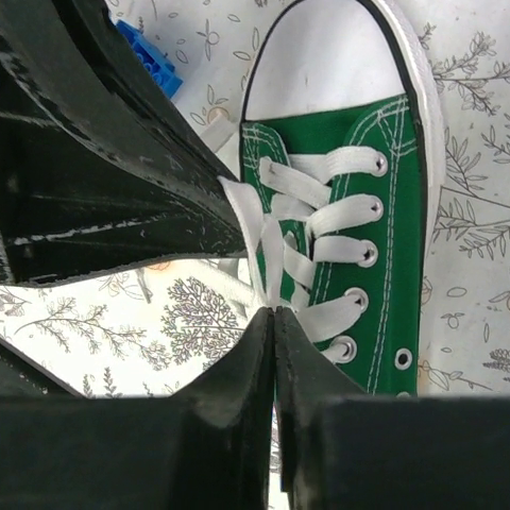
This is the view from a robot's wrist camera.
### Ignoring left-right and up-down, how far ahead of the fingers along the gripper's pointing direction is the blue plastic brick near (165, 69)? (Unit: inches) Format: JSON
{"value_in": 5.6}

### camera to the shoe near (334, 199) distance pls
(Unit: inches) Format: JSON
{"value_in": 6.6}

### Tell me if the tool tip is pointed at the blue plastic brick near (165, 69) with no more than 1 inch of miss. Format: JSON
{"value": false}

### Give the horizontal offset in the image from the fingertips to the shoe near (334, 199). (Unit: inches) Format: JSON Count left as positive.
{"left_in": -0.8}

